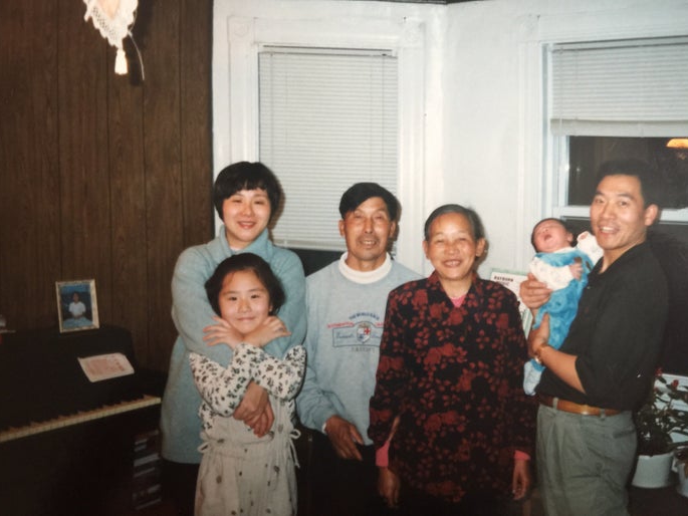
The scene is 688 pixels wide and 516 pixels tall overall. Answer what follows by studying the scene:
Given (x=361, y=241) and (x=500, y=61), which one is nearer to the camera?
(x=361, y=241)

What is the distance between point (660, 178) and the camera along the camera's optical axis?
2.25 m

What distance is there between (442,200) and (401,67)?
702 millimetres

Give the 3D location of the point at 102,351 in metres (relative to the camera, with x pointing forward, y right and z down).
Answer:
(2.18, -1.02, 0.40)

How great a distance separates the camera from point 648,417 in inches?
89.4

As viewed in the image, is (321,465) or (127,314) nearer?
(321,465)

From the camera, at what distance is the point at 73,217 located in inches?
90.2

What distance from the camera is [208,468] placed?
1749mm

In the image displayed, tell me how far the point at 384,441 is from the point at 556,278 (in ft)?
2.74

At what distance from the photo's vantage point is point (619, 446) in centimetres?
170

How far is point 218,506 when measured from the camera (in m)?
1.72

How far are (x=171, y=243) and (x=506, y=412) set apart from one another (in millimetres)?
1785

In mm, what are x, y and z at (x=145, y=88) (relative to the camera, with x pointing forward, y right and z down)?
(2492, -959, -816)

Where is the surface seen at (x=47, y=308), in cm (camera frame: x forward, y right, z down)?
(223, -128, 22)

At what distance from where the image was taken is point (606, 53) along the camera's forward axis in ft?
7.79

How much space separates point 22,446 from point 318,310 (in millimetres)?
1132

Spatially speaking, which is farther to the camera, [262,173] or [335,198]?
[335,198]

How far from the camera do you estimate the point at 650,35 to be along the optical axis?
2256mm

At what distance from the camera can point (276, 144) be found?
2.73m

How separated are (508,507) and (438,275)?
31.5 inches

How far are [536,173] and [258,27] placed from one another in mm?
1562
